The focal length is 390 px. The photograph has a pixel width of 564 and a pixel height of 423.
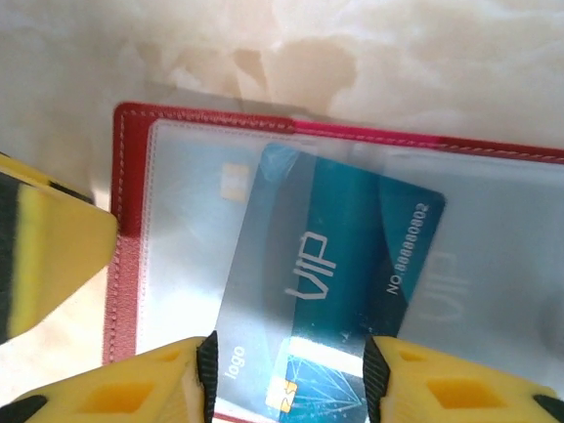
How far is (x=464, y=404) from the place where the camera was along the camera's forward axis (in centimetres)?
7.0

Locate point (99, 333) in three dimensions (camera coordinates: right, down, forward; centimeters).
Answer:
(-7.3, 4.9, 15.4)

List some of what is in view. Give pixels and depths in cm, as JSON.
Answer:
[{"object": "blue plastic credit card", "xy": [326, 255], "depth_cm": 11.5}, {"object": "open red folding card holder", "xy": [126, 266], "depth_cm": 13.3}]

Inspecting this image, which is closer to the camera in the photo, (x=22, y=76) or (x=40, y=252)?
(x=40, y=252)

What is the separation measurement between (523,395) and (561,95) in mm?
82

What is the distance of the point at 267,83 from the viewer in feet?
0.403

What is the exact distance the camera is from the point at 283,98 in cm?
12.2

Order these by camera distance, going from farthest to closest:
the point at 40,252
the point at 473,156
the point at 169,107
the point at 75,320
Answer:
the point at 75,320
the point at 169,107
the point at 473,156
the point at 40,252

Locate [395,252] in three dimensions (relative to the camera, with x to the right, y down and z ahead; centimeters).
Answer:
(3.3, 1.2, 11.0)

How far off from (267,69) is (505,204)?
8.1 cm

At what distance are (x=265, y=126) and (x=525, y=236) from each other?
8.1 centimetres

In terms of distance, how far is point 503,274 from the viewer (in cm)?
10.3

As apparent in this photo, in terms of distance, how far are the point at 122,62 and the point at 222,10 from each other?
0.041m

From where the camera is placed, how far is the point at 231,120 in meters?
0.121

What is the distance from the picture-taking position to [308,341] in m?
0.120

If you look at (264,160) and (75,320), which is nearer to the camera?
(264,160)

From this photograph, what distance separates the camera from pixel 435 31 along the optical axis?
10.8cm

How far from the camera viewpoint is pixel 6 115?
15.2 centimetres
